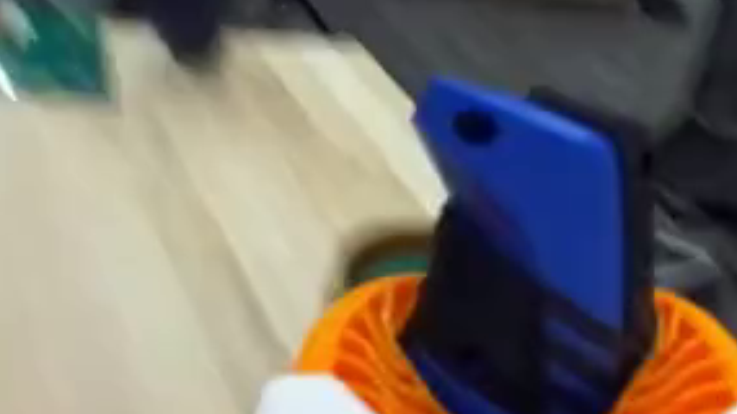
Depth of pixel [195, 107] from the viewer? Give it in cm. Approximately 83.4 centimeters.
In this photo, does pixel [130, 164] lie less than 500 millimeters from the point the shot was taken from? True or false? False.
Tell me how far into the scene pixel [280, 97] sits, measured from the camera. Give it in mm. Approximately 896 millimeters.
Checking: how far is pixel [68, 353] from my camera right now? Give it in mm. Approximately 562 millimeters.
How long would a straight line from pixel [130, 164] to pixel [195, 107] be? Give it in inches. Approximately 4.5 inches.
